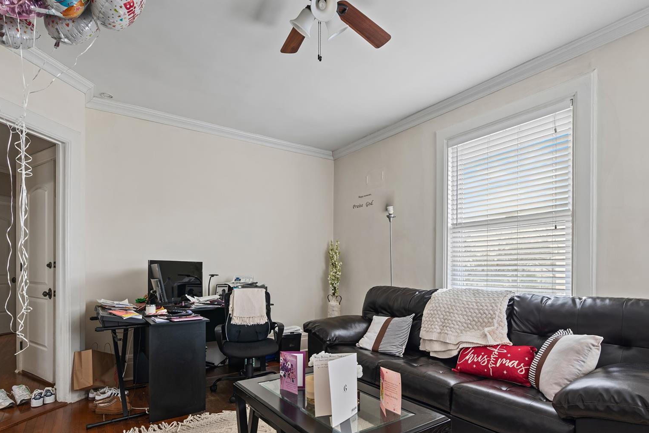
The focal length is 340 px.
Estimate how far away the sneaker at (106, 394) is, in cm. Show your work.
Edge pixels: (88, 396), (119, 390)
Physical size across the line of sight: about 26.7 cm
Apparent size = sqrt((119 - 88)^2 + (396 - 390)^2) = 32 px
Distance = focal length * physical size / apparent size = 340 * 26.7 / 32 = 283.7 cm
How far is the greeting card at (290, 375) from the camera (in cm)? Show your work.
Edge pixels: (294, 351), (292, 393)
Physical size across the line of sight: about 21.5 cm
Apparent size = sqrt((294 - 292)^2 + (393 - 351)^2) = 42 px
Distance = focal length * physical size / apparent size = 340 * 21.5 / 42 = 174.0 cm
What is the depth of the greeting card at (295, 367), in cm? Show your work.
Edge pixels: (291, 351), (291, 391)
Physical size across the line of sight: about 21.1 cm
Apparent size = 391 - 351 = 40 px
Distance = focal length * physical size / apparent size = 340 * 21.1 / 40 = 179.4 cm
